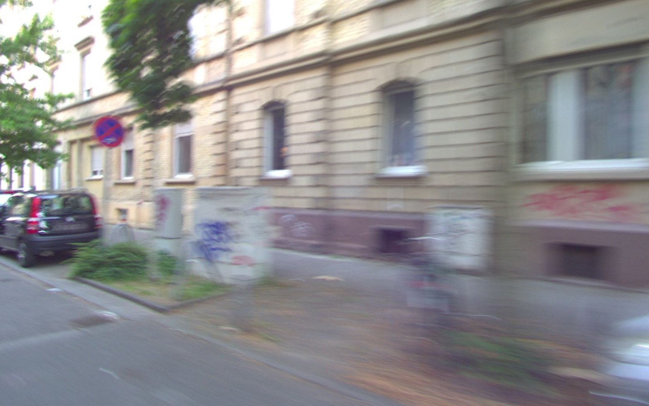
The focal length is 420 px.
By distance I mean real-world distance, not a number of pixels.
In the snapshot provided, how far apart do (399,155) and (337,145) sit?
1.36m

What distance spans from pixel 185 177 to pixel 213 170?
1211 mm

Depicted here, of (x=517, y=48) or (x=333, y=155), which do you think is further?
(x=333, y=155)

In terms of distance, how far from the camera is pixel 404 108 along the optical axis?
8.88 m

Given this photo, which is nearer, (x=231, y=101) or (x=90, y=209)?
(x=90, y=209)

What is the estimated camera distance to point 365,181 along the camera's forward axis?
8805 millimetres

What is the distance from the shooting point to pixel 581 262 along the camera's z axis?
21.4 feet

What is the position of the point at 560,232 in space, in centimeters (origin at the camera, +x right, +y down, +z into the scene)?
(356, 42, 656)

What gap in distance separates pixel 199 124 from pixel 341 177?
5279 millimetres

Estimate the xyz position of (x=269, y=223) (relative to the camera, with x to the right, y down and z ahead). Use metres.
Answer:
(-0.90, 0.33, 6.80)

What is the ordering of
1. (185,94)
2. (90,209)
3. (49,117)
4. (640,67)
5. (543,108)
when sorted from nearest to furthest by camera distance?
(640,67) < (543,108) < (185,94) < (90,209) < (49,117)

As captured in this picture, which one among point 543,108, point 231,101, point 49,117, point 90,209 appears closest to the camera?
point 543,108

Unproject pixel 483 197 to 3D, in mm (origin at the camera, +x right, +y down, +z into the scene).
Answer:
(2705, -98, 7298)

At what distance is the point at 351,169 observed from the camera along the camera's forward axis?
899cm

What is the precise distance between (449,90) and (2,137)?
15.8 m

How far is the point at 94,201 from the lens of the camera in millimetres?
8970

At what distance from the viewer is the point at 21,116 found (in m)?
13.5

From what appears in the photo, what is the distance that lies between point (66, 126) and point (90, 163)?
2.53 m

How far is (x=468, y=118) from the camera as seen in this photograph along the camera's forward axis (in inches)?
292

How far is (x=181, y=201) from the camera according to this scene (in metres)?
8.15

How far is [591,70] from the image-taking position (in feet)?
22.3

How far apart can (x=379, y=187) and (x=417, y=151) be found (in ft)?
3.53

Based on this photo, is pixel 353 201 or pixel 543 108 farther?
pixel 353 201
